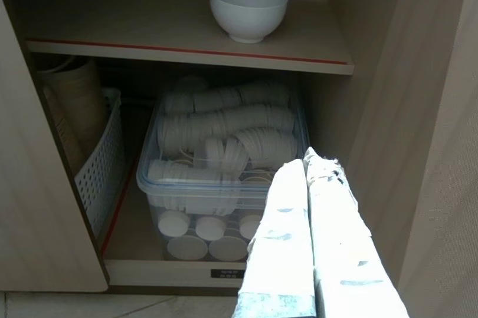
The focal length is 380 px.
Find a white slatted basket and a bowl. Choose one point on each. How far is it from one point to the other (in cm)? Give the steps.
White slatted basket: pixel (102, 158), depth ≈ 74.3 cm
Bowl: pixel (248, 9), depth ≈ 51.6 cm
Difference in the image plane ≈ 35.3 cm
Depth difference = 74.3 - 51.6 = 22.7 cm
Distance = √(difference in the image plane² + depth difference²) = √(35.3² + 22.7²) = 42.0 cm
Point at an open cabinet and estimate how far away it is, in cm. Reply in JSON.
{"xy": [179, 29], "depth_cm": 58.3}
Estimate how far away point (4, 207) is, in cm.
56.4
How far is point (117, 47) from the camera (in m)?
0.53
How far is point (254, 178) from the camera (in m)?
0.72
